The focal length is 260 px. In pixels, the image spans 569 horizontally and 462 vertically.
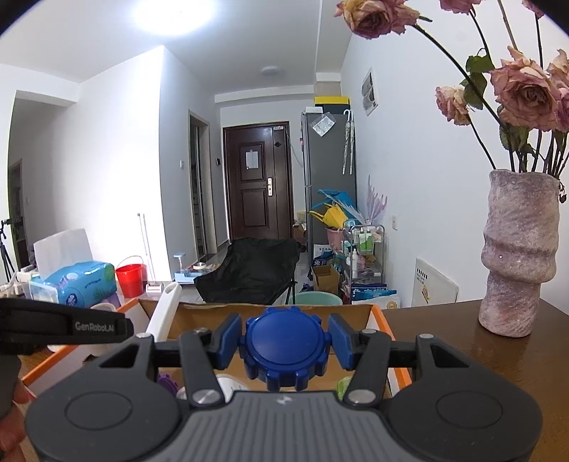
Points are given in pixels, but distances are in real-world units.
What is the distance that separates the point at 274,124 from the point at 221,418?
184.49 inches

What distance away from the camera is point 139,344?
7.8cm

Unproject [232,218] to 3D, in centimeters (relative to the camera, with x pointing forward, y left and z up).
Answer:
(459.9, 93.9, 68.4)

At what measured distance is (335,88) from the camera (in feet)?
9.764

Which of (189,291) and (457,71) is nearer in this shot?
(457,71)

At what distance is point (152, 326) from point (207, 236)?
369.2 cm

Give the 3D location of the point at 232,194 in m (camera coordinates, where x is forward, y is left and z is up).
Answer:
(4.495, 0.922, 1.080)

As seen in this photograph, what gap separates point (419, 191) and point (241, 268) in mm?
1128

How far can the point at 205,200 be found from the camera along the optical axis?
3766mm

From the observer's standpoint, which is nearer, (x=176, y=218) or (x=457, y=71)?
(x=457, y=71)

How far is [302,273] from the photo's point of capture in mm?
2739

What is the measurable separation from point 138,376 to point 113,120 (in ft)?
10.494

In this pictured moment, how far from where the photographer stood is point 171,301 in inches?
12.12

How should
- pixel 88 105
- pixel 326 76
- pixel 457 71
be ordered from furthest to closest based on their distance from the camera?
pixel 326 76 → pixel 88 105 → pixel 457 71

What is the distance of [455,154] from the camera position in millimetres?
808

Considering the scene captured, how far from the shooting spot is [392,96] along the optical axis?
4.358 ft

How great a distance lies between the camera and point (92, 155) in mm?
2274
